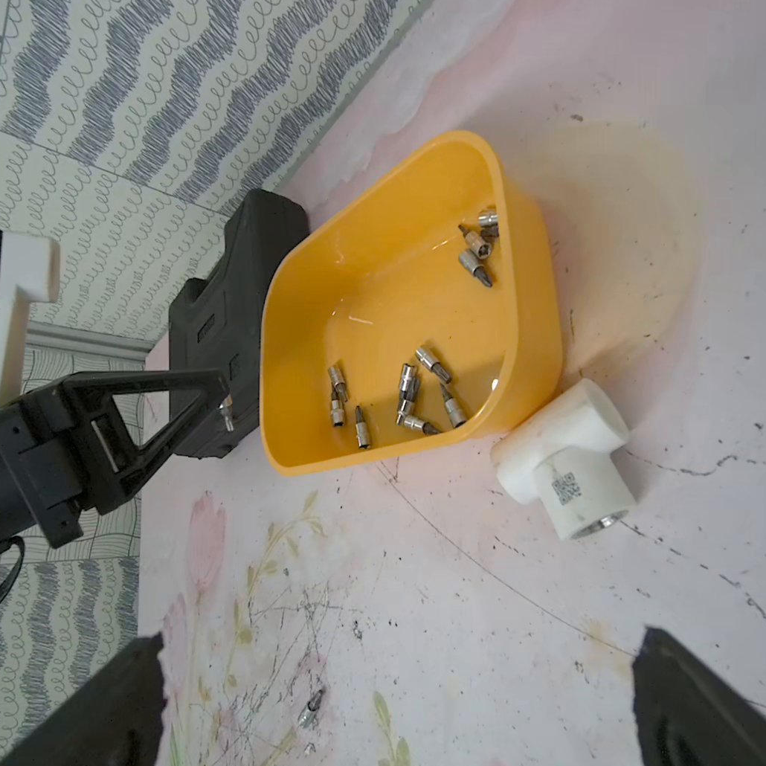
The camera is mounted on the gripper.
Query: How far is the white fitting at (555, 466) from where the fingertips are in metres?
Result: roughly 0.157 meters
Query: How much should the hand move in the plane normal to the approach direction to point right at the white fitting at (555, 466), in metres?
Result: 0.074 meters to the right / 0.052 meters down
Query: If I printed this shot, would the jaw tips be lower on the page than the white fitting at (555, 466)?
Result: yes
